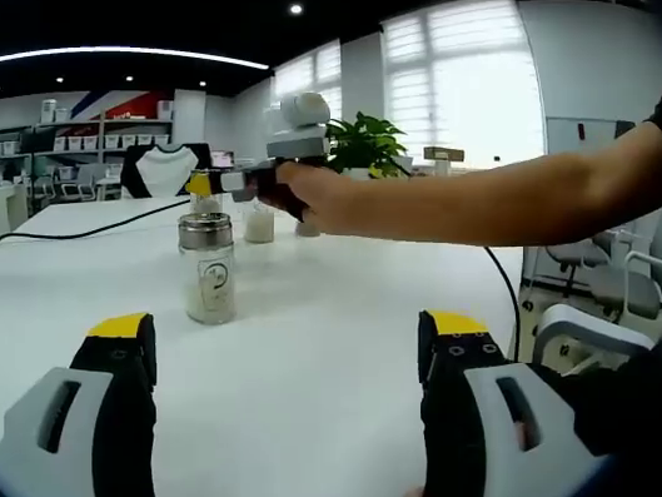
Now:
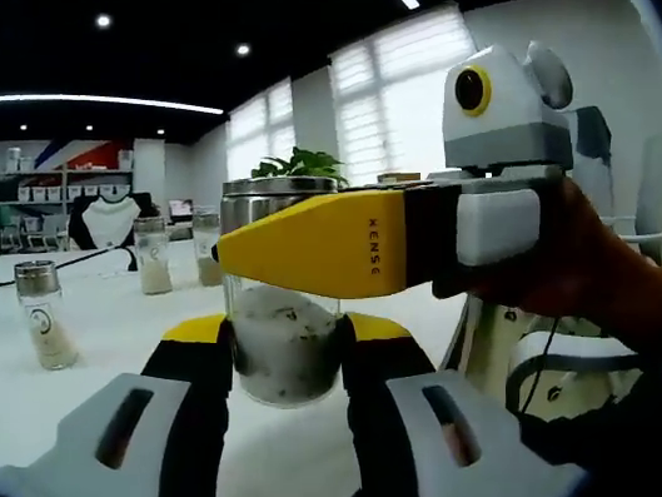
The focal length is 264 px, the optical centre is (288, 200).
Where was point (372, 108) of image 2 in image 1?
[421, 80]
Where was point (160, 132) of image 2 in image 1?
[202, 83]
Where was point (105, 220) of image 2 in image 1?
[160, 170]
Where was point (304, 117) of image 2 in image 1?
[352, 80]
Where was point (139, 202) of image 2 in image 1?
[197, 152]
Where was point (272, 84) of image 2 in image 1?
[320, 44]
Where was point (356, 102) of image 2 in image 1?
[405, 72]
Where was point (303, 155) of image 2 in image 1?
[367, 121]
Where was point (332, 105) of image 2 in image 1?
[381, 72]
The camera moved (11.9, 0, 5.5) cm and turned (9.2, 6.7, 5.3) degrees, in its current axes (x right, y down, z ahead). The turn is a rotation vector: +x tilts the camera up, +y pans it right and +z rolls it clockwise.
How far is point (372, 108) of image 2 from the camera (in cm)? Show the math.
In image 1: (421, 80)
Lens distortion: too large to triangulate
Depth ~ 246.5 cm
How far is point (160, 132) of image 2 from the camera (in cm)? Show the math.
In image 1: (202, 83)
Lens distortion: too large to triangulate
Depth ~ 491.6 cm
